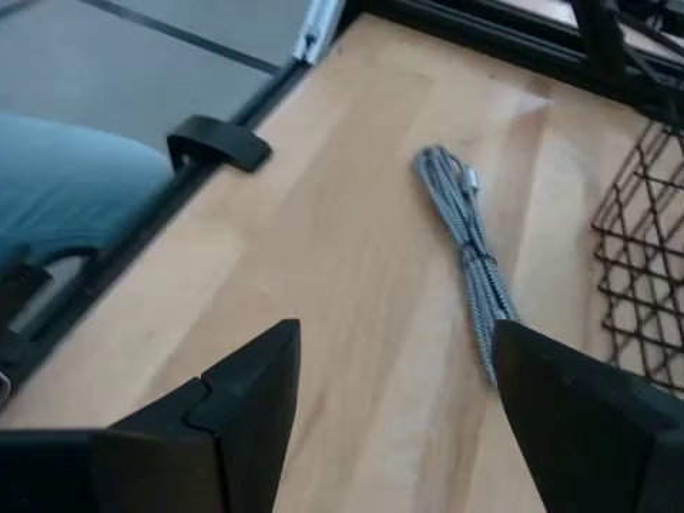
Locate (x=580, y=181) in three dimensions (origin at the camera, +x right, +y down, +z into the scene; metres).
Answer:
(0.169, -0.053, 0.323)

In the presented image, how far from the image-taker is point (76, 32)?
5.940ft

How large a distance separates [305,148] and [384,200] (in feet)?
0.209

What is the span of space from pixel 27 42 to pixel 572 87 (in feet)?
6.604

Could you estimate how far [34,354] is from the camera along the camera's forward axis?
0.196 metres

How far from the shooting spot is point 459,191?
0.939 feet

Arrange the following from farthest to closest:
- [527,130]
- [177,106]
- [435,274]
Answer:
[177,106] → [527,130] → [435,274]

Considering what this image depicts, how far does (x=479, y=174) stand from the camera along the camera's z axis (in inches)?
12.28

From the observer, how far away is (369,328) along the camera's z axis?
0.749ft

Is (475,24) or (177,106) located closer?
(475,24)

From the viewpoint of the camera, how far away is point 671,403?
0.211 ft

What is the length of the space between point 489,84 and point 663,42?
0.596ft

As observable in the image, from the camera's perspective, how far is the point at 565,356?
0.082m

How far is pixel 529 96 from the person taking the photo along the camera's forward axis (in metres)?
0.383

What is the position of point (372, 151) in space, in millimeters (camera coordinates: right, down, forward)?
(21, -70, 310)

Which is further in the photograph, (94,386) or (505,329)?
(94,386)

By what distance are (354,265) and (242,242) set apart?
0.200 feet
